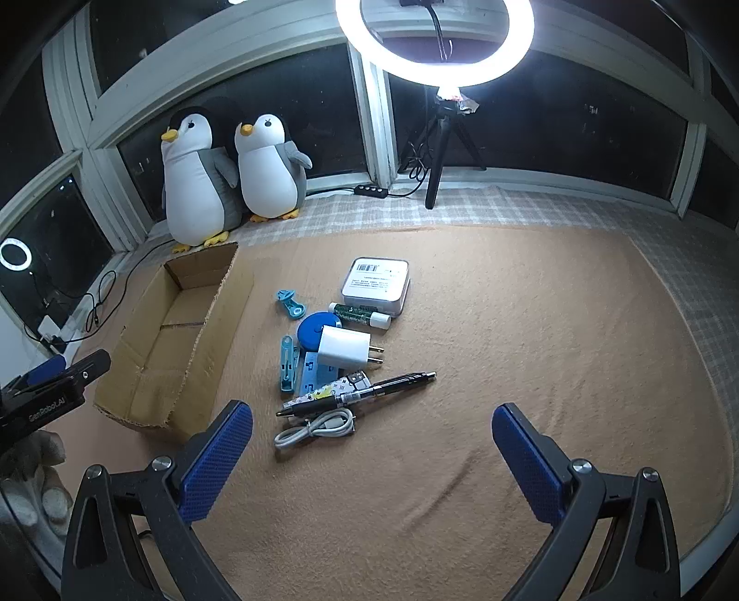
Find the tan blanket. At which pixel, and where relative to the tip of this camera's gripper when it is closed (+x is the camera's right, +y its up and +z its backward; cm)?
(531, 352), offset (16.5, 0.4, -13.1)

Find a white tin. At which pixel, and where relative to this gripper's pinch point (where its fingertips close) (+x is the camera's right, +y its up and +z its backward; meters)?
(377, 287), offset (0.006, 0.073, -0.183)

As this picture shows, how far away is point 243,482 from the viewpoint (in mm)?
213

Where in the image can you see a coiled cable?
(314, 428)

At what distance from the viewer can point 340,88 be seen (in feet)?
1.331

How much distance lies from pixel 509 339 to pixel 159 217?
89.8 cm

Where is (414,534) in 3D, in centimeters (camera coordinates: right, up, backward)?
(3.4, -16.7, -17.5)

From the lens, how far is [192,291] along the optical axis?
0.396 meters

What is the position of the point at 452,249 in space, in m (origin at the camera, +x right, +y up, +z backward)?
(0.113, 0.097, -0.375)

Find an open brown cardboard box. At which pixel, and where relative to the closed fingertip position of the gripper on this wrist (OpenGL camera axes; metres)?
(178, 338), offset (-0.273, 0.011, -0.207)

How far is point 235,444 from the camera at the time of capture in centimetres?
9.4

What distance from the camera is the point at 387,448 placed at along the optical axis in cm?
22.5

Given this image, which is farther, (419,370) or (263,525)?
(419,370)

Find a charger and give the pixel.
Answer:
(344,347)

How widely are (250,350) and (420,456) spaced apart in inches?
8.67

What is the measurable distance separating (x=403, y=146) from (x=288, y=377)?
46.9 cm

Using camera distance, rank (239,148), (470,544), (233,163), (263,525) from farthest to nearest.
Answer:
(233,163), (239,148), (263,525), (470,544)

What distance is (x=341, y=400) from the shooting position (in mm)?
236

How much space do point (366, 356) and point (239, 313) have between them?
0.187m

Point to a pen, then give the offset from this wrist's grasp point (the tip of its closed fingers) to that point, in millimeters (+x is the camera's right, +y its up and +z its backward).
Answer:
(365, 393), offset (-6, -27, -112)

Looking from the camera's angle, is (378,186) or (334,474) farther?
(378,186)

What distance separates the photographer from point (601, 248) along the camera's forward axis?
0.347m

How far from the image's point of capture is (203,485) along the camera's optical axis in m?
0.066
